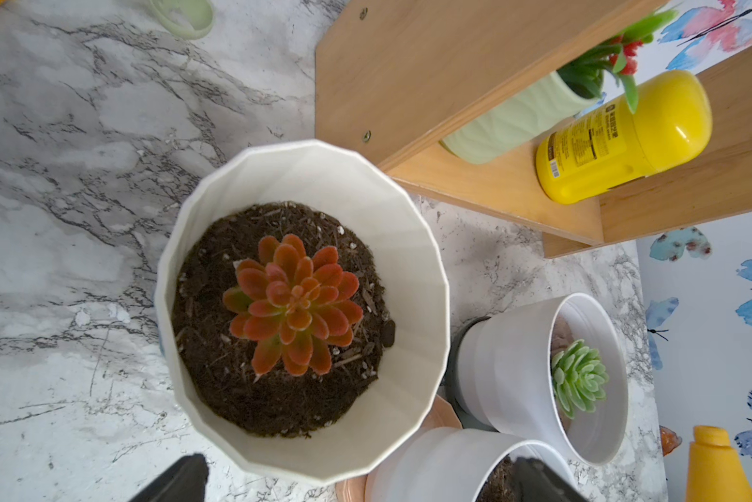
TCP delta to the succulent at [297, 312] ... Left: 2.8 cm, up: 1.1 cm and forward: 6.7 cm
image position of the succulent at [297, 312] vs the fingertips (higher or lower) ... Higher
